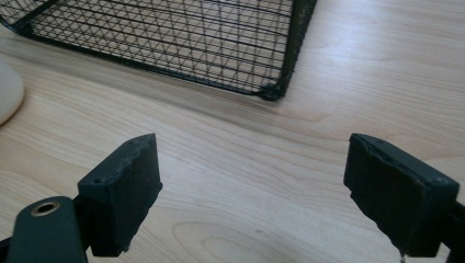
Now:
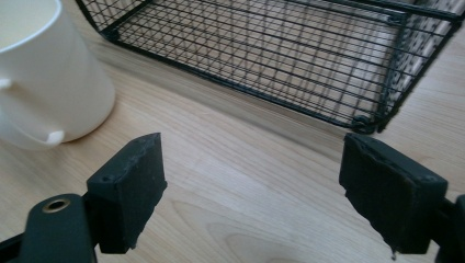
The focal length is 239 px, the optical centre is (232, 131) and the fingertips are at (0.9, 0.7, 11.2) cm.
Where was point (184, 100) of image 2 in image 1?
[99, 86]
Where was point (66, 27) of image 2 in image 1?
out of view
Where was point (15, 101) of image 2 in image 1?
out of view
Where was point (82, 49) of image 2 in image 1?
out of view
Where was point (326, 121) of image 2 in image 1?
[238, 92]
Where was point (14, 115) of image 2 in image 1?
out of view
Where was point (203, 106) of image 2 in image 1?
[118, 91]
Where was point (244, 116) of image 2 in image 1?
[158, 96]
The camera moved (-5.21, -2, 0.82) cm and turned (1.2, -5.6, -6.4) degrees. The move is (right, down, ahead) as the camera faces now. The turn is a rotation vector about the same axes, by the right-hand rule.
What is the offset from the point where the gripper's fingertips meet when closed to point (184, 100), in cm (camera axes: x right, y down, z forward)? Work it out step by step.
Match in image 1: (99, 86)
Lens distortion: small
Corrected for the turn = (99, 86) rotated by (-1.2, 5.6, 6.4) degrees = (134, 81)
Disparity in x = 134 - 184 = -50 px
Pixels from centre = 134 - 232 = -98 px
Depth = (focal length * move right - pixels from centre * move ahead) / disparity = (239 * (-5.21) - (-98) * 0.82) / (-50) = (-1245.19 - (-80.36)) / (-50) = -1164.83 / (-50) = 23.3 cm
Right of the camera = (x - centre x) * depth / focal length = (184 - 232) * 23.3 / 239 = -4.7 cm
Down from the camera = (y - centre y) * depth / focal length = (100 - 131) * 23.3 / 239 = -3.0 cm
Offset = (right, down, depth) - fingertips = (-4.7, -3.0, 23.3) - (0.9, 0.7, 11.2) = (-5.6, -3.7, 12.1) cm
Between the fingers? no
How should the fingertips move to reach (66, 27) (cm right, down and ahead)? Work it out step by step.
Match in image 1: out of view, so can't triangulate
Depth: about 16.1 cm
Right of the camera = (x - centre x) * depth / focal length = (66 - 232) * 16.1 / 239 = -11.2 cm
Down from the camera = (y - centre y) * depth / focal length = (27 - 131) * 16.1 / 239 = -7.0 cm
Offset = (right, down, depth) - fingertips = (-11.2, -7.0, 16.1) - (0.9, 0.7, 11.2) = (-12.1, -7.7, 4.9) cm
Between the fingers? no
